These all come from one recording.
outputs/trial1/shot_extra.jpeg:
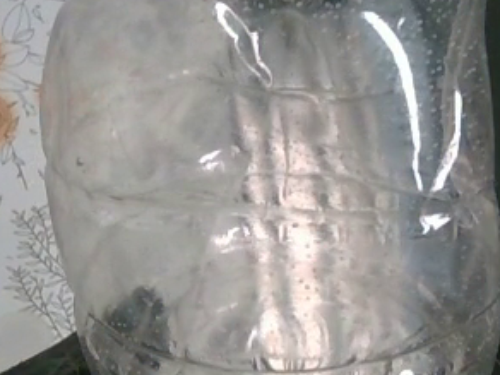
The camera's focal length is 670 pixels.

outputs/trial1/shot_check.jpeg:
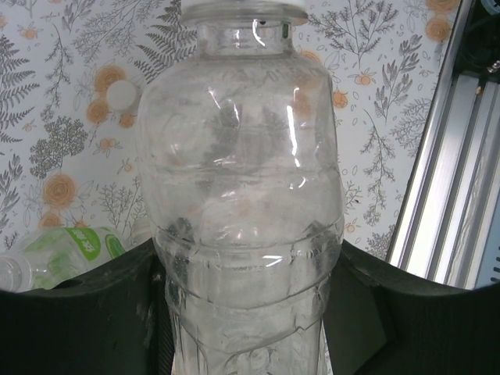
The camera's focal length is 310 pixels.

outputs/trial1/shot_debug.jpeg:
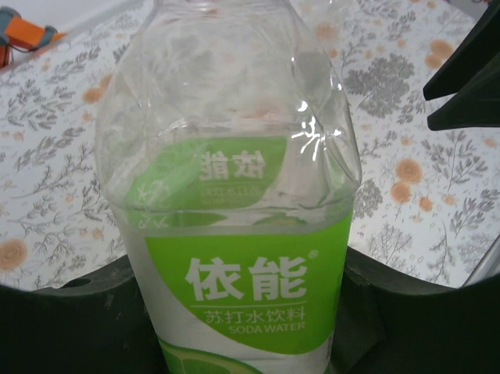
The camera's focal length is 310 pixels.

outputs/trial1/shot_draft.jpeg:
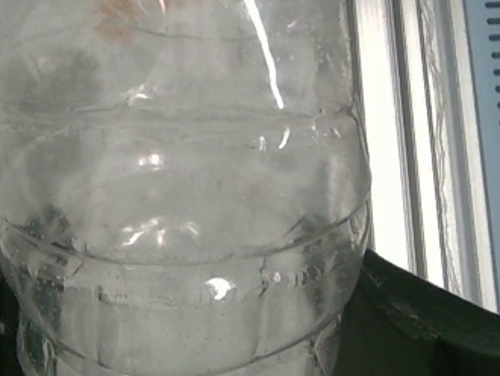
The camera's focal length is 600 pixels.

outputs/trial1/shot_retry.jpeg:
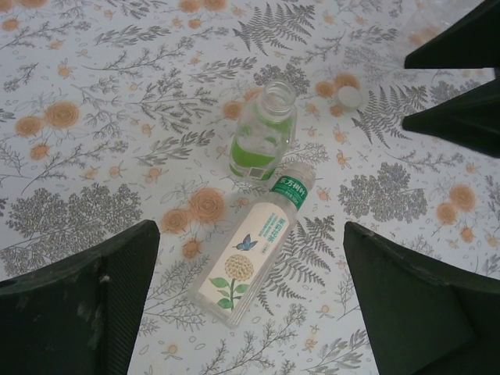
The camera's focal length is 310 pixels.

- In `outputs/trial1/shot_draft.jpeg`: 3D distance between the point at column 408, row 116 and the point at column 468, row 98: 4.0 centimetres
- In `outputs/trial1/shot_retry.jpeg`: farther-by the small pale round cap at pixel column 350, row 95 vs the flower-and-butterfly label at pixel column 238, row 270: 15.6 centimetres
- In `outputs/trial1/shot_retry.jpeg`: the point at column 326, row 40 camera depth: 49.8 centimetres
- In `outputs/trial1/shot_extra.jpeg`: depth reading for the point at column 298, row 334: 6.8 centimetres
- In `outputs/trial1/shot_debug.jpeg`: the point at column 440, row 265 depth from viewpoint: 40.9 centimetres
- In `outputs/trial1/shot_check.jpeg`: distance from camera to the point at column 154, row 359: 9.7 centimetres
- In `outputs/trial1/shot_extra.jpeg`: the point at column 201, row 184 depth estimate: 7.0 centimetres
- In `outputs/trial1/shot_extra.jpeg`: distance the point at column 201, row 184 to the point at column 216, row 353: 1.8 centimetres
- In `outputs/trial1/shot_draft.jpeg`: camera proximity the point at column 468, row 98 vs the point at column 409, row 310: The point at column 409, row 310
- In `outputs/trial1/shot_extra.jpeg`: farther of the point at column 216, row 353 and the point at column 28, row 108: The point at column 28, row 108
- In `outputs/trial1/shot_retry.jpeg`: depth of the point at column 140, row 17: 45.8 centimetres
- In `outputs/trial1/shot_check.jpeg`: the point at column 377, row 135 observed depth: 34.3 centimetres
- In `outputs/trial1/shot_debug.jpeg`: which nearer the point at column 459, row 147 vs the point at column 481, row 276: The point at column 481, row 276
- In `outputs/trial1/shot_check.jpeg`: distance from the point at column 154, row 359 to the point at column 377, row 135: 32.3 centimetres
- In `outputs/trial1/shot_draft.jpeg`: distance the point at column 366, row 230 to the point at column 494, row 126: 10.5 centimetres
